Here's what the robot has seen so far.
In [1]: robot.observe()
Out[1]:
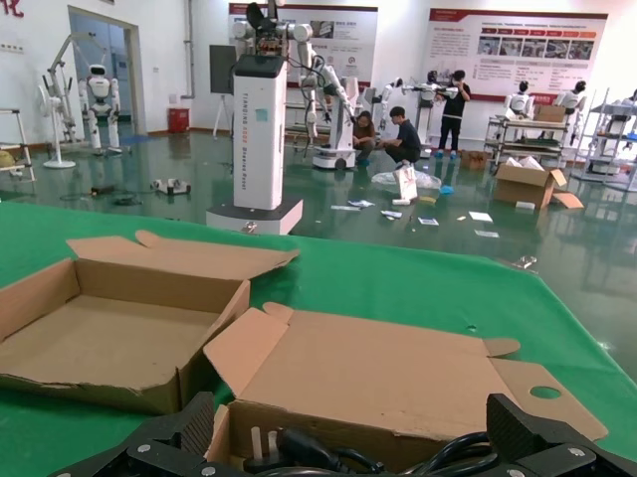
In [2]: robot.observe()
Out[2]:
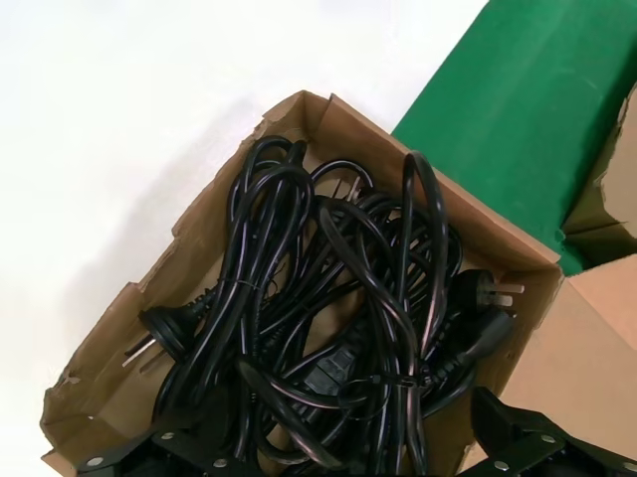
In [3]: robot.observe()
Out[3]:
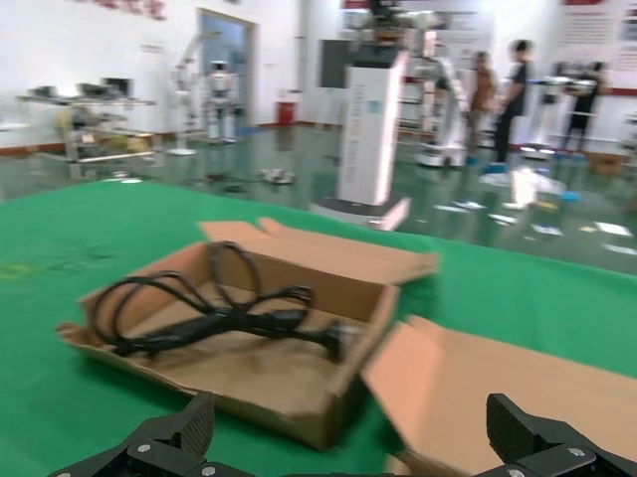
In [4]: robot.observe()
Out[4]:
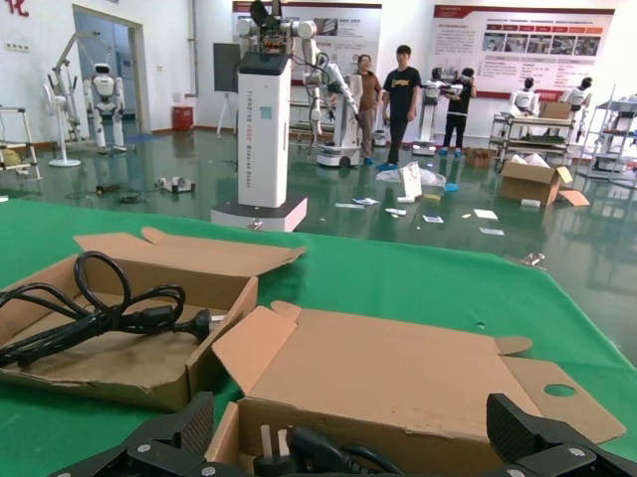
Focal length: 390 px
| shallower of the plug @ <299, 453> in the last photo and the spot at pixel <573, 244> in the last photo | the plug @ <299, 453> in the last photo |
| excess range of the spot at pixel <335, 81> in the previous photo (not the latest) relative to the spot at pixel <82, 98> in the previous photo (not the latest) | 2.60 meters |
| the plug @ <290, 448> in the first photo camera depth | 0.26 meters |
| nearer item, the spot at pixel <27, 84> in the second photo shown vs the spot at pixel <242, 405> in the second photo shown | the spot at pixel <242, 405> in the second photo shown |
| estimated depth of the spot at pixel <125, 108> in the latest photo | 6.28 meters |
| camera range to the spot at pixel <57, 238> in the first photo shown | 0.71 meters |
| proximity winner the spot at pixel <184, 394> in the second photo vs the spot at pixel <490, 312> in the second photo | the spot at pixel <184, 394> in the second photo |
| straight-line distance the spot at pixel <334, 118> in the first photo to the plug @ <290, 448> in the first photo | 5.14 meters |
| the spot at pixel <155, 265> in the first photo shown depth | 0.52 meters |
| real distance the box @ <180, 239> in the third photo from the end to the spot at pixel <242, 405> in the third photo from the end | 0.10 meters |
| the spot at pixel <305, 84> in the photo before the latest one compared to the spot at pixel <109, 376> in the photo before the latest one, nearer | the spot at pixel <109, 376> in the photo before the latest one |
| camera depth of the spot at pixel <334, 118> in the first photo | 5.10 meters |
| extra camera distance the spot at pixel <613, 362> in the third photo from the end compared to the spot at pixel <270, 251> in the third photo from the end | 0.03 meters |
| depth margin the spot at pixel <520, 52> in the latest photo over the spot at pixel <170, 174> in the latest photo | 1.42 meters |
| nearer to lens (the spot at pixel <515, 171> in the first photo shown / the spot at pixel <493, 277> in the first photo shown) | the spot at pixel <493, 277> in the first photo shown |
